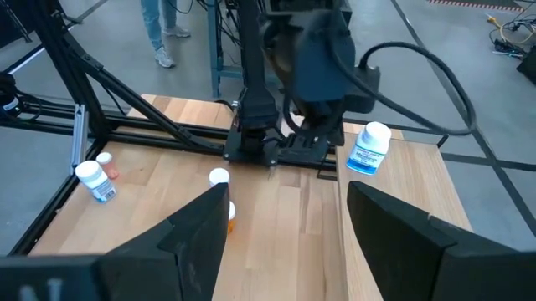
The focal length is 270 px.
Prompt: In the real world, how long is the white bottle near 369,151?
Response: It comes to about 8.7cm.

Prompt: What would you say the width of the white bottle near 369,151 is?
Response: Something like 4.8cm.

Prompt: Could you estimate how far the white cap near 219,176 is from the camera?
Response: Maybe 51.2cm.

Prompt: Guess how far the white bottle near 369,151 is from the lens.
Response: About 41.8cm.

